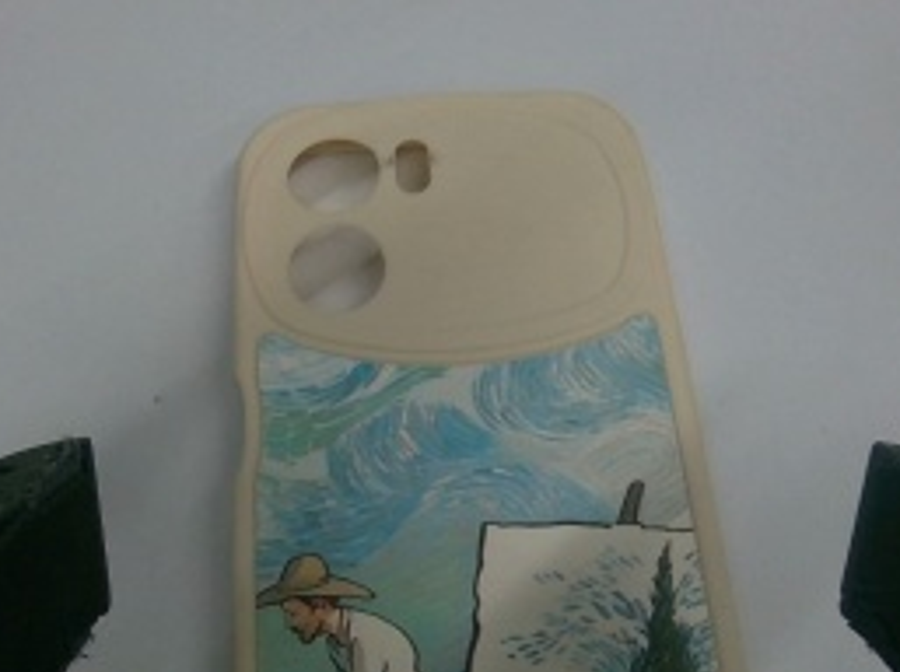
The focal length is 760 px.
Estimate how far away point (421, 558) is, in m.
0.13
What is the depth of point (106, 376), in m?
0.15
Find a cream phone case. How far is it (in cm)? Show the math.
Location: (478, 470)
Opposite edges: (241, 470), (706, 462)
Apparent span = sqrt((706 - 241)**2 + (470 - 462)**2) = 465 px
Actual span ~ 8.3 cm
Distance = focal length * actual span / apparent span = 760 * 8.3 / 465 = 13.6 cm
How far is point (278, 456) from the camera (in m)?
0.14
